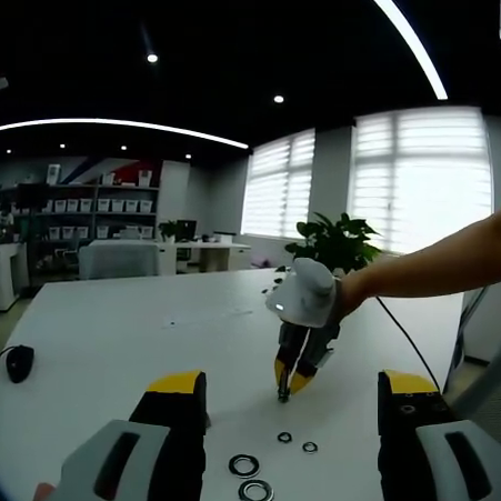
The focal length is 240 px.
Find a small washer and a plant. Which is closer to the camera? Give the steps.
Small washer: at (237, 458), depth: about 20.4 cm
Plant: at (338, 244), depth: about 97.3 cm
Depths: 20.4 < 97.3
Closer: small washer
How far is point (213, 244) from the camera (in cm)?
281.4
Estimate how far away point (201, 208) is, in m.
4.977
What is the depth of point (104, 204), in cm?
319.2
